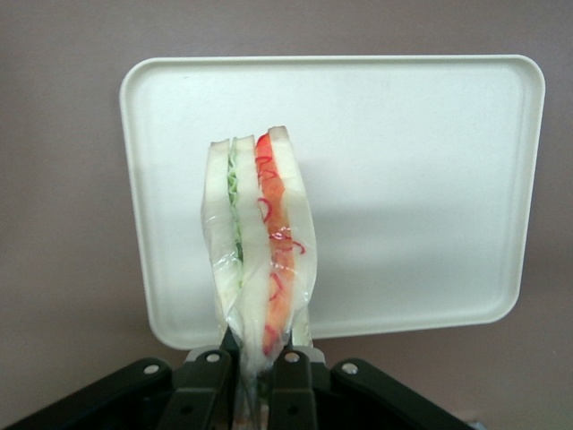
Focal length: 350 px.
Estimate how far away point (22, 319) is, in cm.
32.9
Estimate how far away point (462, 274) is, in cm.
36.1
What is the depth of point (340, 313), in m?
0.356
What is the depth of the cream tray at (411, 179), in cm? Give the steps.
Physical size ≈ 26.8 cm
Opposite edges: (332, 57), (335, 336)
Size in the image = √((335 - 332)² + (336 - 57)²) = 279 px
Distance = focal length × physical size / size in the image = 350 × 26.8 / 279 = 33.6 cm
